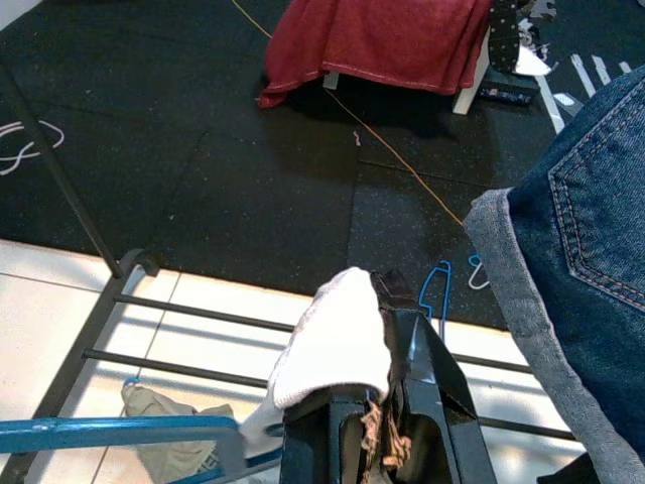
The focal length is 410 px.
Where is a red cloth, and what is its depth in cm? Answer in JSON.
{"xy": [382, 39], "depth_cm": 105.6}
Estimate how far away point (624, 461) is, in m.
0.235
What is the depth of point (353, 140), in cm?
126.0
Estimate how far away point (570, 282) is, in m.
0.226
